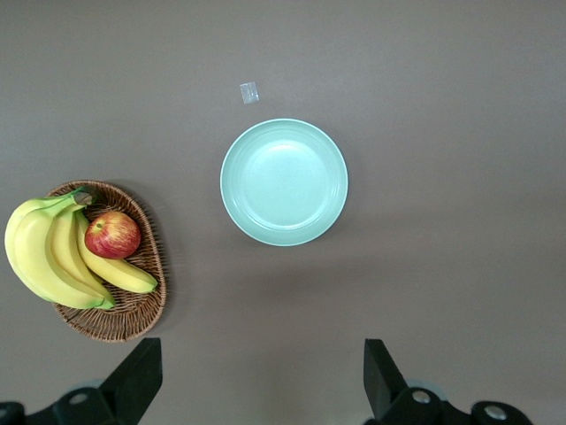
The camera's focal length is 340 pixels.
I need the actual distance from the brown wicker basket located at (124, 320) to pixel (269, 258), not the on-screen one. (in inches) 11.0 inches
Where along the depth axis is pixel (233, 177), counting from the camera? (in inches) 21.3 inches
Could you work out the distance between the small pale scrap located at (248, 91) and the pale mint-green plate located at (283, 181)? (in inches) 5.8 inches
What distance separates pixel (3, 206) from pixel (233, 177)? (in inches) 16.1 inches
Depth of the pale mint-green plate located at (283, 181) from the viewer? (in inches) 21.6 inches
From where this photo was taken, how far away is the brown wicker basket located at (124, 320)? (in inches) 23.4 inches
